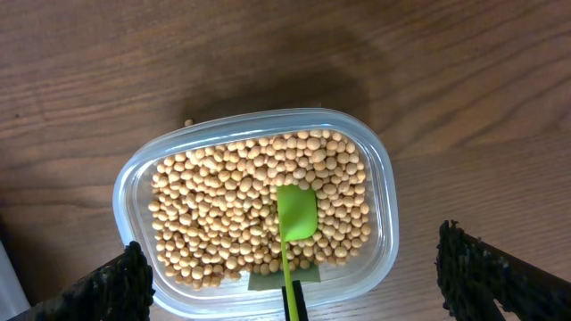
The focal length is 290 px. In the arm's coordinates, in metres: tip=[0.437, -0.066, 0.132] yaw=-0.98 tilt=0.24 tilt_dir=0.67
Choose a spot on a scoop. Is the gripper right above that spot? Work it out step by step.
Scoop: pixel (296, 200)
Going straight down, the gripper lands at: (286, 189)
Gap right in the picture ≈ 0.006 m
Gap up in the picture ≈ -0.007 m
Picture right, in the arm's axes = (cos(yaw), sin(yaw)) = (cos(-0.98), sin(-0.98)) = (0.557, -0.830)
Picture up, in the arm's axes = (-sin(yaw), cos(yaw)) = (0.830, 0.557)
Move = gap right × picture right + gap up × picture up = 0.006 × (0.557, -0.830) + (-0.007) × (0.830, 0.557) = (-0.002, -0.009) m
Target = tip + move = (0.437, -0.066) + (-0.002, -0.009) = (0.435, -0.075) m
Length of the move = √((-0.002)² + (-0.009)²) = 0.009 m
Lined up (within 0.02 m)? 0.009 < 0.02, so yes
